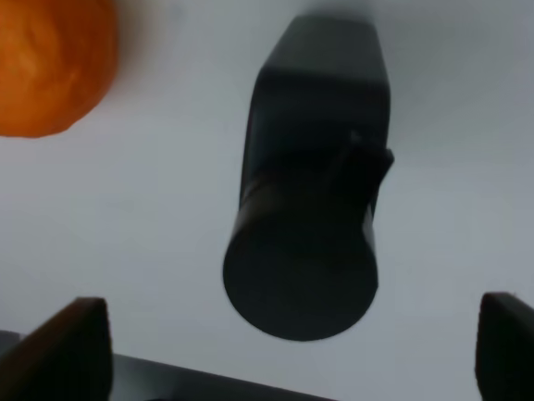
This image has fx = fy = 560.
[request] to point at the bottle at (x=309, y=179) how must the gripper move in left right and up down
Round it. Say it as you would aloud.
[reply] Zero centimetres to the right, three centimetres up
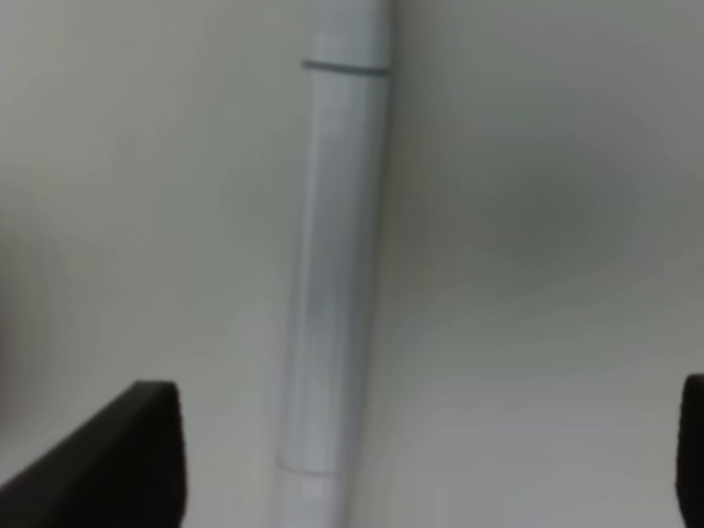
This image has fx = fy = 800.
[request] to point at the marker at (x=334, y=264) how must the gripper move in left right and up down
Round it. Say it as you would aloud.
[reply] Two centimetres to the left, zero centimetres up
